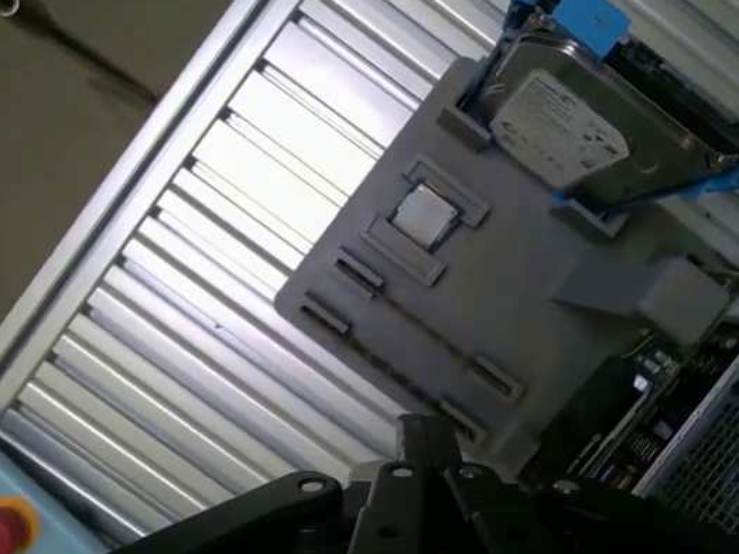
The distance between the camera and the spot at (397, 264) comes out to 35.8 cm.
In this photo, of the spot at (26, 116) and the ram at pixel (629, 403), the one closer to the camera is the ram at pixel (629, 403).
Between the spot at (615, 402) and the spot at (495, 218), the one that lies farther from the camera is the spot at (495, 218).
